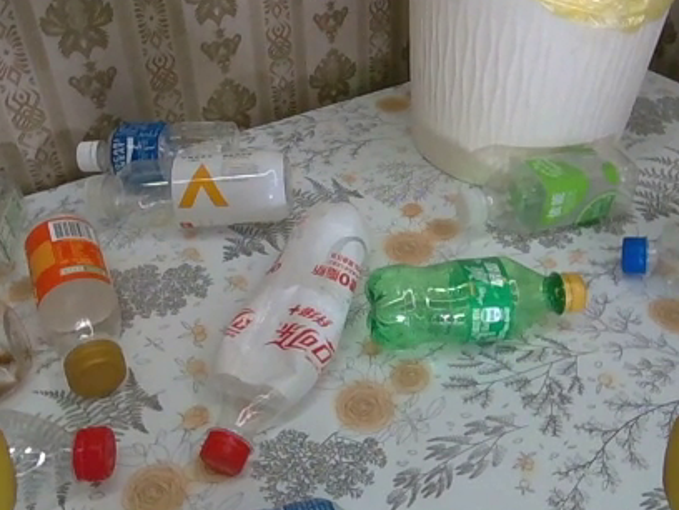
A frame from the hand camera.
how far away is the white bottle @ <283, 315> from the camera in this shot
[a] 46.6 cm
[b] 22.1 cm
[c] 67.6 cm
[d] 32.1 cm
a

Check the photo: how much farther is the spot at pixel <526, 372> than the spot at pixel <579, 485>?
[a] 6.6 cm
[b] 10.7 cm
a

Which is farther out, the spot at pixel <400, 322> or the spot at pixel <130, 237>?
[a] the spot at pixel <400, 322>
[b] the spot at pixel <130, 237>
b

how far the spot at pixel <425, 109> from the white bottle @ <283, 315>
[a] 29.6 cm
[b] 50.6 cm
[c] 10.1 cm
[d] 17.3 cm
a

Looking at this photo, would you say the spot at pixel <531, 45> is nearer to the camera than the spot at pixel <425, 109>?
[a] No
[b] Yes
b

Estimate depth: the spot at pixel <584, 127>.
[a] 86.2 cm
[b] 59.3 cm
b

